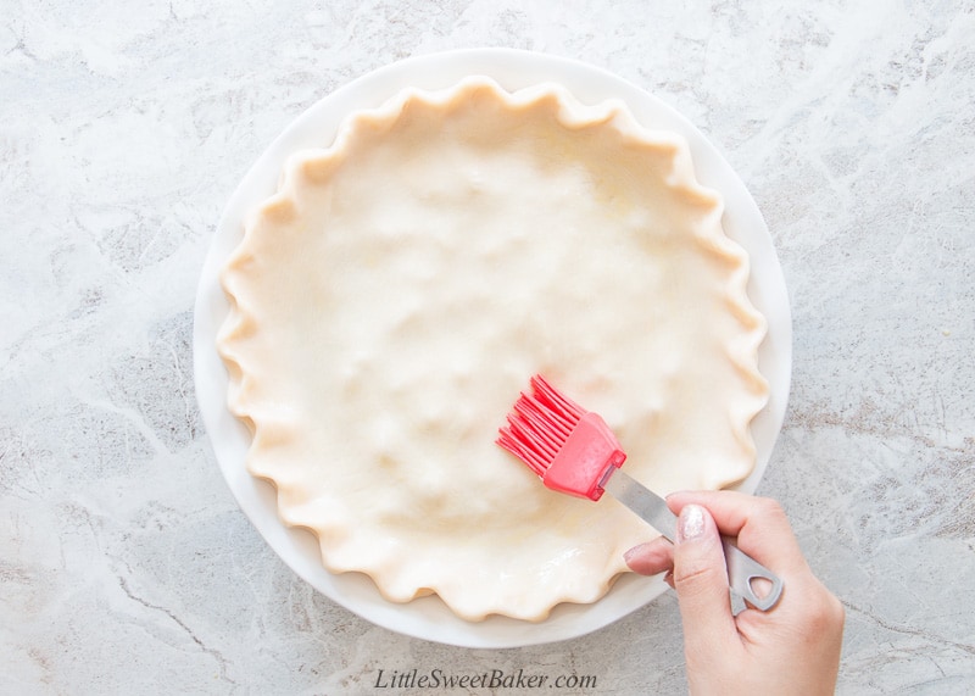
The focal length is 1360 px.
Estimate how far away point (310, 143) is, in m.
0.625
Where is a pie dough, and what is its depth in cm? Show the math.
Position in the image: (466, 332)
Endpoints: (256, 473), (719, 200)
Apparent size = √((719 - 256)² + (473 - 200)²) = 537 px
True size ≈ 24.7 cm
Depth = focal length · true size / apparent size = 1360 · 24.7 / 537 = 62.6 cm
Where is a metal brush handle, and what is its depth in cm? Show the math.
Position in the image: (668, 530)
Endpoints: (605, 477), (778, 599)
Apparent size = √((778 - 605)² + (599 - 477)²) = 212 px
True size ≈ 9.0 cm
Depth = focal length · true size / apparent size = 1360 · 9.0 / 212 = 57.7 cm
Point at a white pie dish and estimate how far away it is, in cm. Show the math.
Position in the image: (238, 435)
Endpoints: (311, 582), (633, 89)
Apparent size = √((633 - 311)² + (582 - 89)²) = 589 px
True size ≈ 27.0 cm
Depth = focal length · true size / apparent size = 1360 · 27.0 / 589 = 62.3 cm
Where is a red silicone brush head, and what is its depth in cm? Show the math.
Position in the image: (561, 441)
Endpoints: (516, 402), (605, 477)
Apparent size = √((605 - 516)² + (477 - 402)²) = 116 px
True size ≈ 5.2 cm
Depth = focal length · true size / apparent size = 1360 · 5.2 / 116 = 61.0 cm
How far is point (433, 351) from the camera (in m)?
0.625
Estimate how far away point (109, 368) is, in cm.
69.0
